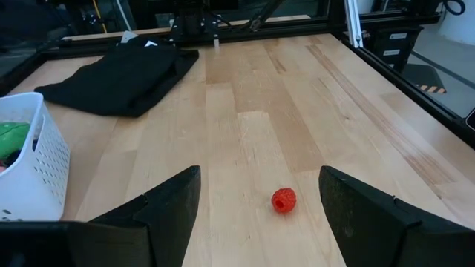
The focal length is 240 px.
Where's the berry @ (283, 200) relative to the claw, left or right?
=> Right.
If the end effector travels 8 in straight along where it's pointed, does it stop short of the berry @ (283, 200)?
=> No.
